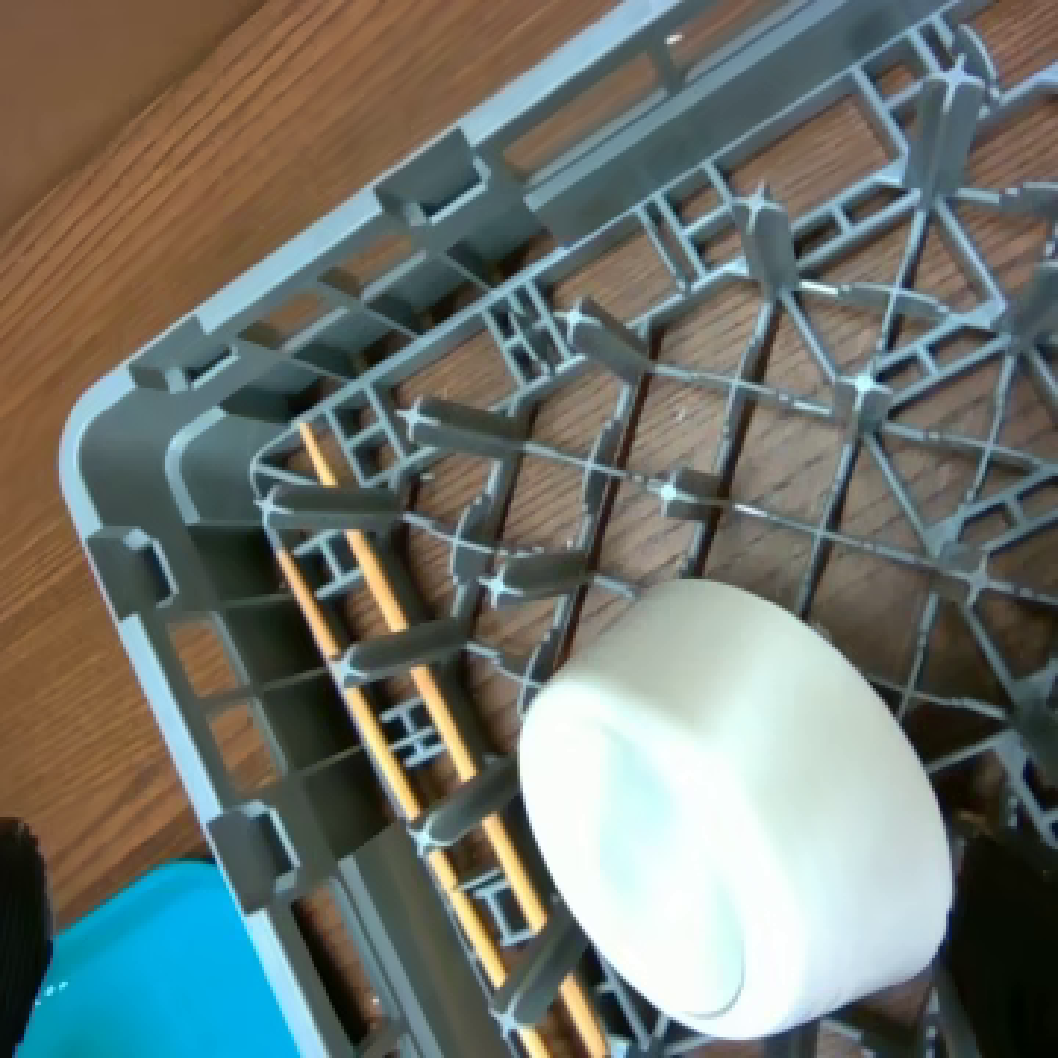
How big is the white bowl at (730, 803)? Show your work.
True size ≈ 10.1 cm
Edge pixels: (613, 627), (850, 999)
Size in the image = √((850 - 613)² + (999 - 627)²) = 441 px
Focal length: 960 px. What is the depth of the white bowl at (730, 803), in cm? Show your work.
Depth = focal length × true size / size in the image = 960 × 10.1 / 441 = 22.0 cm
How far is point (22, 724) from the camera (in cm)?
43.4
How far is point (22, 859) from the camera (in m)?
0.09
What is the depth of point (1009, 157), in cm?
28.8
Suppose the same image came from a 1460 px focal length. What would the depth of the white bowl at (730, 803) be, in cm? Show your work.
Depth = focal length × true size / size in the image = 1460 × 10.1 / 441 = 33.4 cm
